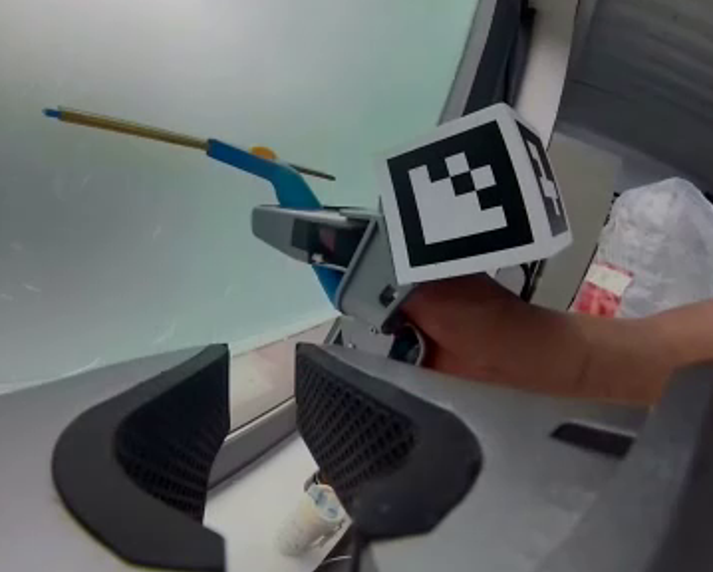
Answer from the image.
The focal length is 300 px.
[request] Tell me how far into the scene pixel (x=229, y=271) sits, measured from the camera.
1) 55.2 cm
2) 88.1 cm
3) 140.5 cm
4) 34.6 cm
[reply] 4
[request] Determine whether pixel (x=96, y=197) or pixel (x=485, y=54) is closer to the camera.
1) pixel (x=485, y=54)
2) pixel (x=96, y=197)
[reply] 2
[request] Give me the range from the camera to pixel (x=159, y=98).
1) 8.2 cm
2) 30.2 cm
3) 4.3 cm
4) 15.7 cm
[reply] 4
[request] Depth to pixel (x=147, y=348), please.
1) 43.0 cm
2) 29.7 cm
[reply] 2
